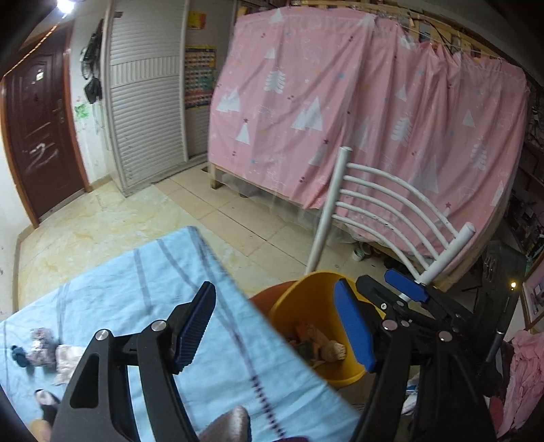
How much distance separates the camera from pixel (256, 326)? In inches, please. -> 8.7 in.
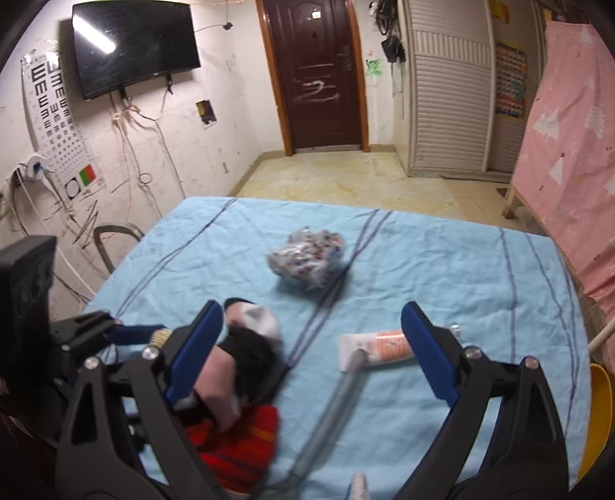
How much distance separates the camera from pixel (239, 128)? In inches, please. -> 78.1 in.
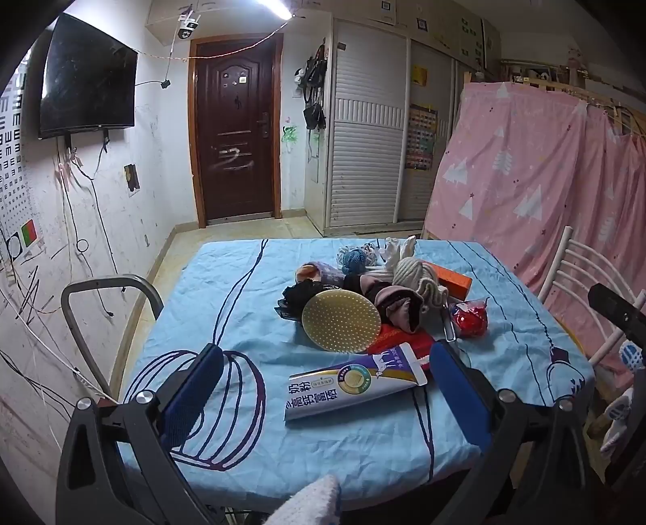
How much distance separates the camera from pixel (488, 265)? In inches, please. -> 16.2 in.
